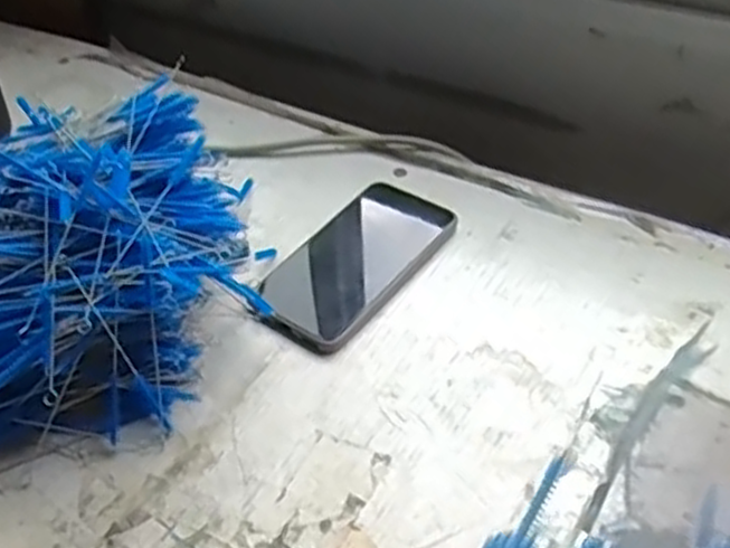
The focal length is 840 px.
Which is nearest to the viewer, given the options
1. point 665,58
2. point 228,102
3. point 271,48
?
point 665,58

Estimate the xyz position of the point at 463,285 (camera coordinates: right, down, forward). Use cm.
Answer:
(6.8, 0.8, 61.2)

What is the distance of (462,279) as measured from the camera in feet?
2.02

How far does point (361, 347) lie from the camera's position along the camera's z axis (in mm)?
565

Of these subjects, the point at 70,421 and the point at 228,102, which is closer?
the point at 70,421

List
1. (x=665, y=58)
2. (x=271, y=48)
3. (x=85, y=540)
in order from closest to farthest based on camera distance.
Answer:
(x=85, y=540) < (x=665, y=58) < (x=271, y=48)

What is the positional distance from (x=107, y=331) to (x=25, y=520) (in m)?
0.12

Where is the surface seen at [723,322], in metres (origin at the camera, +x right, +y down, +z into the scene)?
(0.231, 0.031, 0.587)

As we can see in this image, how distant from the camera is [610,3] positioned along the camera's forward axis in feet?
2.26

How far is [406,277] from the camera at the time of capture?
61.3 centimetres

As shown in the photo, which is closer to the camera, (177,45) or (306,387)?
(306,387)

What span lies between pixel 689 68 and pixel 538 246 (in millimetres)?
195

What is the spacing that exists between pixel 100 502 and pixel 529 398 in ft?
0.87

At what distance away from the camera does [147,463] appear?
494 mm

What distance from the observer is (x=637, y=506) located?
1.558 feet

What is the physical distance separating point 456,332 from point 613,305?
110mm

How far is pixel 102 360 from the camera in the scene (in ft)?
1.63

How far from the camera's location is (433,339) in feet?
1.88

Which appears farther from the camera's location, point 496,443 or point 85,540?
point 496,443

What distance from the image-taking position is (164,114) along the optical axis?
56.2 centimetres

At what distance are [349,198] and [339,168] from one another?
5.3 centimetres

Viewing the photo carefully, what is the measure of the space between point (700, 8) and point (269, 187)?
35.4cm

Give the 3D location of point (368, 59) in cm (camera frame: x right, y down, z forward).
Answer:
(0.2, -21.7, 85.5)
